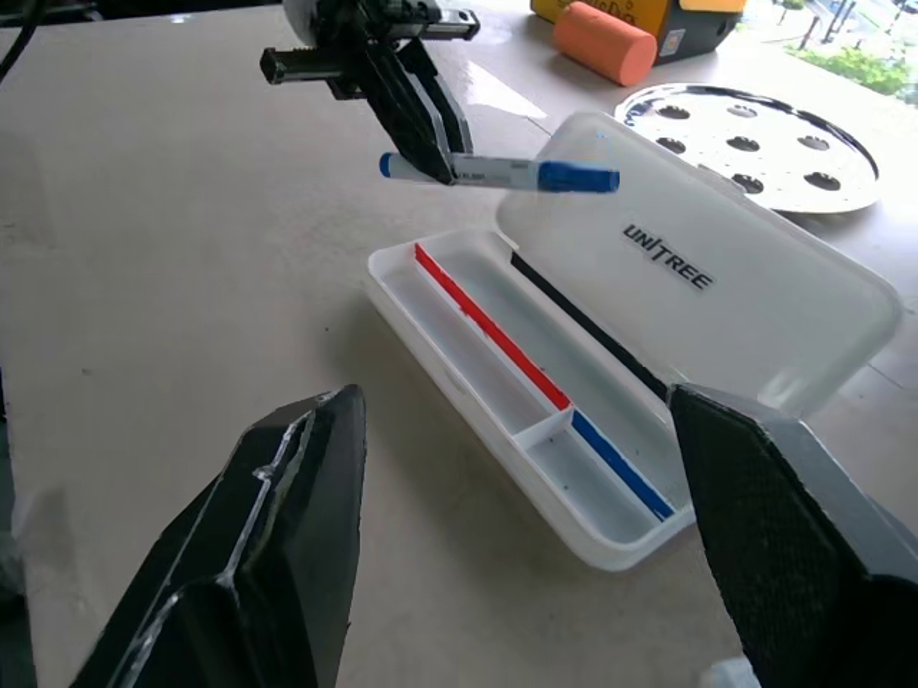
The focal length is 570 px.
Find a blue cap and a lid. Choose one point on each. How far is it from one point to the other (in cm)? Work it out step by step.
Blue cap: pixel (560, 178), depth ~ 25.6 cm
Lid: pixel (725, 300), depth ~ 24.9 cm
Difference across the image ~ 9.1 cm
Depth difference = 25.6 - 24.9 = 0.7 cm
Straight-line distance = sqrt(difference across the image**2 + depth difference**2) = sqrt(9.1**2 + 0.7**2) = 9.1 cm
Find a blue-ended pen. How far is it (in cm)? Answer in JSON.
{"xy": [498, 172], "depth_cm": 25.4}
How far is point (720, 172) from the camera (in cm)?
42.6
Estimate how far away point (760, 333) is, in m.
0.239
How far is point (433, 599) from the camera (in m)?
0.202
